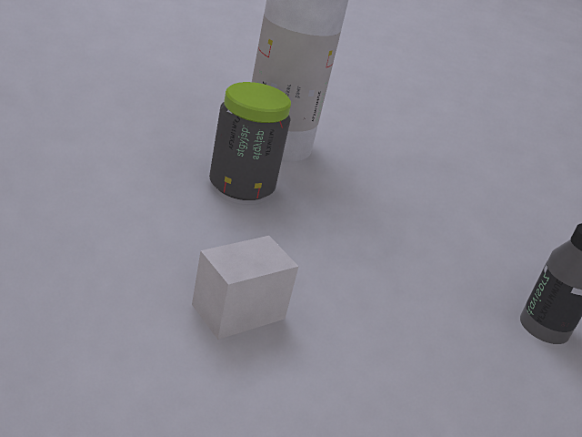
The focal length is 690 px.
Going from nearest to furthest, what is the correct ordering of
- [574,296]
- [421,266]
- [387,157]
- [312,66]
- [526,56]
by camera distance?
[574,296] → [421,266] → [312,66] → [387,157] → [526,56]

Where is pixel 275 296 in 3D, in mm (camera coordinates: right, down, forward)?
(-12, 63, 559)

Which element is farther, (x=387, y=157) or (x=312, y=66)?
(x=387, y=157)

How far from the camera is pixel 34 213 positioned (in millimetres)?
636

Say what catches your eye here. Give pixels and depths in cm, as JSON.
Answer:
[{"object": "jar", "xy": [250, 140], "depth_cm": 68.4}]

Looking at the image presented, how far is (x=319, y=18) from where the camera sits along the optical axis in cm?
72.8

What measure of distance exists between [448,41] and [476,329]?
2.935ft

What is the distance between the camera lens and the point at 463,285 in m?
0.679

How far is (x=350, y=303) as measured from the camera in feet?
2.032

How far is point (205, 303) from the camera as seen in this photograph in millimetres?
555

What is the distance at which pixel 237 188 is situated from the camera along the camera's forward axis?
2.341 feet

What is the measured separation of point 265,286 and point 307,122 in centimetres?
30.7

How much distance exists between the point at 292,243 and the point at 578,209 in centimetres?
40.9

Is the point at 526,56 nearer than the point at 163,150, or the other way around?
the point at 163,150

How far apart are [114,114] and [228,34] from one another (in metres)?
0.386

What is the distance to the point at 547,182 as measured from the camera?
919 millimetres

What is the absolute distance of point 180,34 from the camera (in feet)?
3.635

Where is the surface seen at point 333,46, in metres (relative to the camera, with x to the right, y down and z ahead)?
(0.047, -0.189, 0.762)
